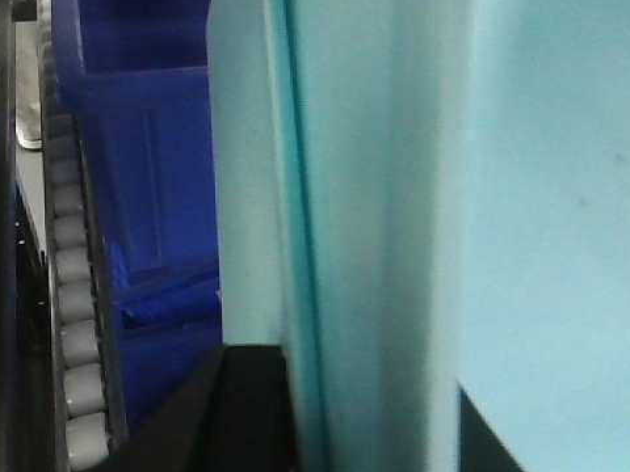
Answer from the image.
Checking: how far is the pale turquoise bin near (592, 198) from my camera right now? No need to be exact. Reply in plain English. The depth is 19 cm.
Checking: how far is the spot at pixel (557, 396) from my camera right now? No need to be exact. Reply in plain English. The depth is 20 cm.
Checking: how far is the spot at pixel (604, 198) from my camera right now? No need to be exact. Reply in plain English. The depth is 19 cm.
Checking: how far is the spot at pixel (553, 393) from my camera right now? No need to be exact. Reply in plain English. The depth is 20 cm.
Checking: how far is the spot at pixel (276, 437) from my camera right now? No need to be exact. Reply in plain English. The depth is 9 cm.
Checking: how far is the spot at pixel (340, 275) from my camera right now? No need to be exact. Reply in plain English. The depth is 9 cm.
Is the spot at pixel (227, 7) at a shallower depth than the spot at pixel (628, 358)? Return a boolean. True
Between the pale turquoise bin near (592, 198) and the spot at pixel (340, 275), how far is it? No need to be exact. Reply in plain English. The distance is about 13 cm.
